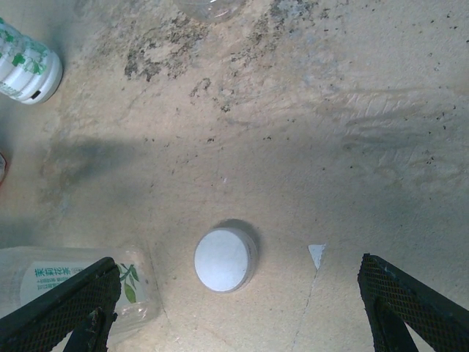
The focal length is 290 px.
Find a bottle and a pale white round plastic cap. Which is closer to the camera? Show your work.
Bottle: pixel (212, 11), depth ≈ 24.4 cm
Pale white round plastic cap: pixel (223, 259), depth ≈ 17.3 cm
Depths: 17.3 < 24.4
Closer: pale white round plastic cap
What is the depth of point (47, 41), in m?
0.34
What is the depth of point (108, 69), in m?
0.28
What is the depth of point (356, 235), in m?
0.16
